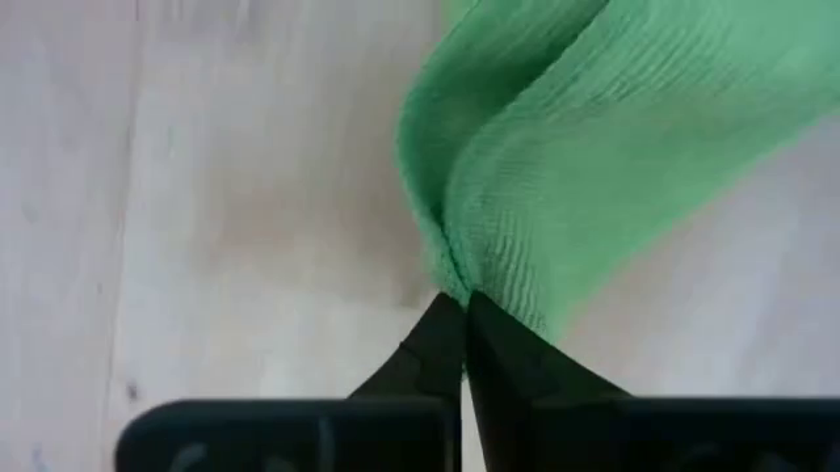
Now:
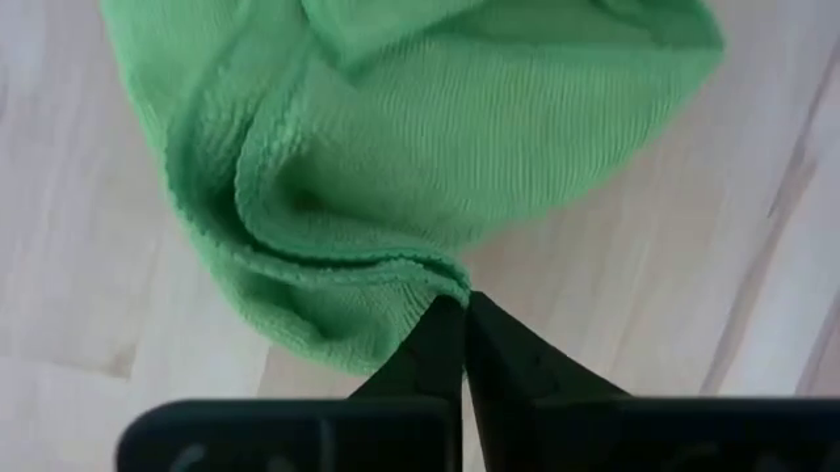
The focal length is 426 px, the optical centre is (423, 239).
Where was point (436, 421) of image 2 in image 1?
on the gripper
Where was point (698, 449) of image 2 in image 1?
on the gripper
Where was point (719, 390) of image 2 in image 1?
out of view
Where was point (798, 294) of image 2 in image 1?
out of view
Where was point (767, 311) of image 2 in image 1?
out of view
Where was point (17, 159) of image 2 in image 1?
[317, 40]
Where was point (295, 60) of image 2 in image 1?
out of view
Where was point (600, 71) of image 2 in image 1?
out of view
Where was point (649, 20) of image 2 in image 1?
out of view
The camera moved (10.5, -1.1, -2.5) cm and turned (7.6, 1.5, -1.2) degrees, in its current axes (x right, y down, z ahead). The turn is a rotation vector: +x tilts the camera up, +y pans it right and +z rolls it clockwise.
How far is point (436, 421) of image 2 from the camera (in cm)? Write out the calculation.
Same point in image 1: it moves with the camera, so can't triangulate
Depth by eye ≈ 3.5 cm
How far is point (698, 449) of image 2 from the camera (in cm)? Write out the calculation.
Same point in image 1: it moves with the camera, so can't triangulate
Depth by eye ≈ 3.6 cm
